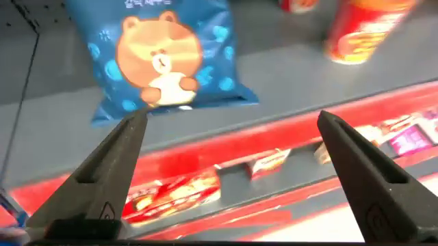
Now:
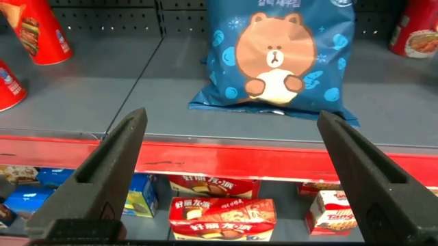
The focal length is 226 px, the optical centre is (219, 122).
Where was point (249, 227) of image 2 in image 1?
[198, 195]
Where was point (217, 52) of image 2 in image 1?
[100, 67]
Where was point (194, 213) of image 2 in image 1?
[144, 202]
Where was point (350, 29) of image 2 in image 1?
[227, 19]
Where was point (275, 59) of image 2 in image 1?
[162, 64]
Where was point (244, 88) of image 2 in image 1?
[140, 98]
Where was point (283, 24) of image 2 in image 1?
[160, 25]
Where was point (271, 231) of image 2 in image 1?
[219, 190]
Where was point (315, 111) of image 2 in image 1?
[218, 99]
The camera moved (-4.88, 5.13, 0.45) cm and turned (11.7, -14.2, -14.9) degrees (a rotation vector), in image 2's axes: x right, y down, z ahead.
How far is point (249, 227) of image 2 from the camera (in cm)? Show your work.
In image 1: (198, 195)
Lens distortion: small
Corrected for the turn = (198, 195) rotated by (-11.7, 14.2, 14.9) degrees = (228, 248)
Shift in x = 228 − 249 = -21 px
Pixels from centre = 228 − 219 = 9 px
Depth = (focal length × move right − pixels from centre × move ahead) ÷ shift = (226 × (-4.88) − 9 × 0.45) ÷ (-21) = (-1102.88 − 4.05) ÷ (-21) = -1106.93 ÷ (-21) = 52.7 cm
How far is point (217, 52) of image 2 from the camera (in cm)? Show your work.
In image 1: (100, 67)
Lens distortion: small
Corrected for the turn = (100, 67) rotated by (-11.7, 14.2, 14.9) degrees = (177, 98)
Shift in y = 98 − 52 = 46 px
Pixels from centre = 98 − 122 = -24 px
Depth = (focal length × move down − pixels from centre × move ahead) ÷ shift = (226 × 5.13 − (-24) × 0.45) ÷ 46 = (1159.38 − (-10.8)) ÷ 46 = 1170.18 ÷ 46 = 25.4 cm
